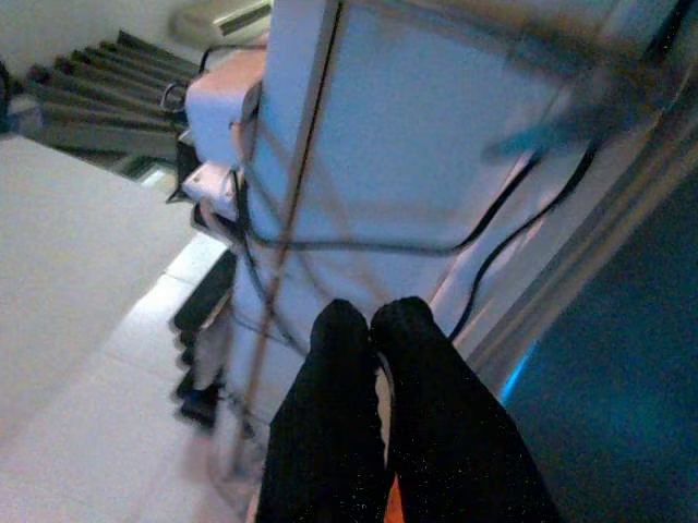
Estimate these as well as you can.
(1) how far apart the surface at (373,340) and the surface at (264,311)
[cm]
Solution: approx. 41.3 cm
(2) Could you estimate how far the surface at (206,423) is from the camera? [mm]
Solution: approx. 820 mm
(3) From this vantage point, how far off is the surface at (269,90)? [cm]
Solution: approx. 31.0 cm
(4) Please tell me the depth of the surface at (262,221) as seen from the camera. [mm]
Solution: approx. 400 mm
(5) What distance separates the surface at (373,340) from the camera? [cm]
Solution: approx. 9.2 cm
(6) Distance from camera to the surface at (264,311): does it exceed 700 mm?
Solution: no
